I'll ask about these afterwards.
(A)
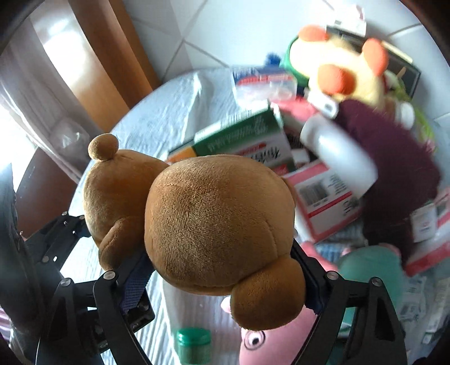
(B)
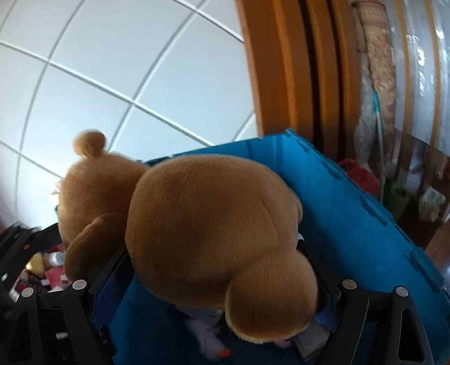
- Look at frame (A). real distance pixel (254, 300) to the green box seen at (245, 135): 148 mm.
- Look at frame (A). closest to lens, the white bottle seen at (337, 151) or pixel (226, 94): The white bottle seen at (337, 151).
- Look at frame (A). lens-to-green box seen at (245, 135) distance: 167 mm.
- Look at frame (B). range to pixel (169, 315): 353 mm.
